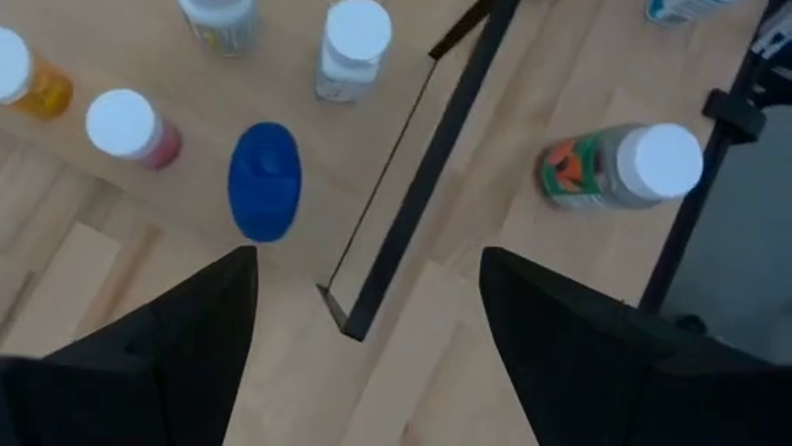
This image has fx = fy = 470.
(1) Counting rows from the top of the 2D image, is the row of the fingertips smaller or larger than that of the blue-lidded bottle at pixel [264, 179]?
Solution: larger
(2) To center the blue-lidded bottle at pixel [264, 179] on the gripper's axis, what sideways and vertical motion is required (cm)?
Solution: 4.8 to the left, 2.6 down
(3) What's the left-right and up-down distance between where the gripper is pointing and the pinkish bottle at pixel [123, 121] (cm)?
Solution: 12.9 to the left, 0.2 up
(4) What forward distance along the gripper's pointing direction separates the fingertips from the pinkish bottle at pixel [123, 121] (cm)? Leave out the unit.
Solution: 16.3
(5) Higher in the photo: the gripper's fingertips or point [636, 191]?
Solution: point [636, 191]
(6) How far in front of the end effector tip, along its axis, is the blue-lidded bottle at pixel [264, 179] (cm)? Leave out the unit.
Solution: 14.6
